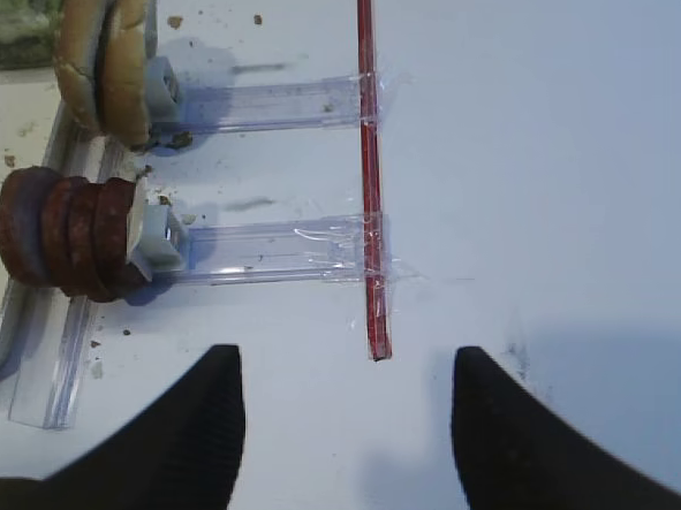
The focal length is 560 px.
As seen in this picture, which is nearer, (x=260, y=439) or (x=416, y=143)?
(x=260, y=439)

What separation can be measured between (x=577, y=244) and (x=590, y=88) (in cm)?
11.6

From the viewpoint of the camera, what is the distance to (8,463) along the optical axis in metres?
0.291

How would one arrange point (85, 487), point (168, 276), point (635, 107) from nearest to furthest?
point (85, 487)
point (168, 276)
point (635, 107)

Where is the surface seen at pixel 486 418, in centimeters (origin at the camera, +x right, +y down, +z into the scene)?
(2.5, 2.7, 9.5)

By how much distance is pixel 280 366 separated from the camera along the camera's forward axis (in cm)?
30.0

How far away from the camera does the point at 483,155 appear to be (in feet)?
1.131

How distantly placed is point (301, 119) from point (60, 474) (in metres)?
0.318

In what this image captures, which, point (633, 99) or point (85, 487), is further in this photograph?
point (633, 99)

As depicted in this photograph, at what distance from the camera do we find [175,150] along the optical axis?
0.367 meters

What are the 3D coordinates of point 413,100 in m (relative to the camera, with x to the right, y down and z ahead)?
(0.048, -0.102, 0.369)

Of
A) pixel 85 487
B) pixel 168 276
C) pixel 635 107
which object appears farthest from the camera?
pixel 635 107

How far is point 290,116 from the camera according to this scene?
14.59 inches

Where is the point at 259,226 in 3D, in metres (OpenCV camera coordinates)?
(-0.048, -0.017, 0.337)

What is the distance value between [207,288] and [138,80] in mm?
118

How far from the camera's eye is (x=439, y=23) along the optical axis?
39.7 cm

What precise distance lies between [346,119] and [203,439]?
29.9cm

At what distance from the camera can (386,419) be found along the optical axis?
0.284 meters

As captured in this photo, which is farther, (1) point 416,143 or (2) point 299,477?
(1) point 416,143

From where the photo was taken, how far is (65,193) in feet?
0.922

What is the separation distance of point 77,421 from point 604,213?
0.307 m

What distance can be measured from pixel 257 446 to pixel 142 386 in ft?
0.231

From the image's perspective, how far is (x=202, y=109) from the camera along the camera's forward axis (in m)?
0.379
